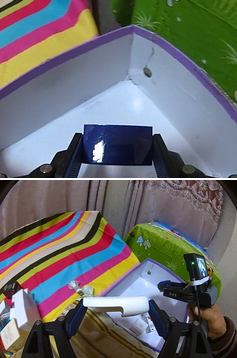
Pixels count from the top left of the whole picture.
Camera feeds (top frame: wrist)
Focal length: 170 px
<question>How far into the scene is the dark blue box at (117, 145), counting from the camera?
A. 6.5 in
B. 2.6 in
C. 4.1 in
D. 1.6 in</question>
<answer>C. 4.1 in</answer>
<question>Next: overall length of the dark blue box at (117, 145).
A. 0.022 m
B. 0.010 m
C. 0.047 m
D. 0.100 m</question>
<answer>C. 0.047 m</answer>
